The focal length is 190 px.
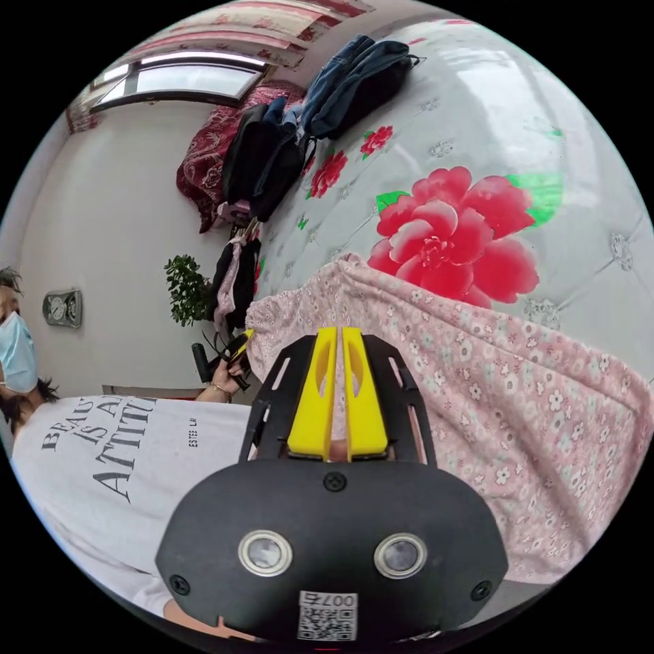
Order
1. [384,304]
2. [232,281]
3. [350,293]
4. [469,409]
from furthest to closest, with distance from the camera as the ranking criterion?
[232,281] > [350,293] > [384,304] > [469,409]

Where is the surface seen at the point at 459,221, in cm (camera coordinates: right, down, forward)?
(13.0, -10.9, 13.8)

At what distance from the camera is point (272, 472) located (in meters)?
0.046

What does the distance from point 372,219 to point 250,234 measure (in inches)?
37.05

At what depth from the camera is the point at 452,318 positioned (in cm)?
13.1

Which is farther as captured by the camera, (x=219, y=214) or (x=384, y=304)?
(x=219, y=214)

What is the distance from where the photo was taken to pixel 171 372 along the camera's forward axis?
124.6cm

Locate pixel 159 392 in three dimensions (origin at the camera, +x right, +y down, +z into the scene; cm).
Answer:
(-145.2, 51.3, 126.8)

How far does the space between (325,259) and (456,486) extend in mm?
342

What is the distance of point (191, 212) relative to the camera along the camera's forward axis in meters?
1.063

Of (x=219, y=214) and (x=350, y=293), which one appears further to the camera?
(x=219, y=214)

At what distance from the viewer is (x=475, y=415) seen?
0.355ft

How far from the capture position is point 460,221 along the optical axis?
0.137m

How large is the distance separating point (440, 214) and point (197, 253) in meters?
1.543

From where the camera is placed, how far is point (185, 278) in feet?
2.742

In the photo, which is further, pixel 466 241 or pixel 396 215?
pixel 396 215

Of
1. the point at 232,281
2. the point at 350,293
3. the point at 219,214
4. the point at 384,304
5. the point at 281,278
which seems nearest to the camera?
the point at 384,304

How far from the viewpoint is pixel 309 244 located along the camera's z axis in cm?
38.2

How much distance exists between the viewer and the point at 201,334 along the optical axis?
132.2cm

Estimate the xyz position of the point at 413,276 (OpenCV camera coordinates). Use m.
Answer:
(0.094, -0.061, 0.185)

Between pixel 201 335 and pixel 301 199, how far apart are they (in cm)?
130.8

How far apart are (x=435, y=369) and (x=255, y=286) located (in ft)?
2.341

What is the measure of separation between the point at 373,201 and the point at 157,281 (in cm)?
156.6
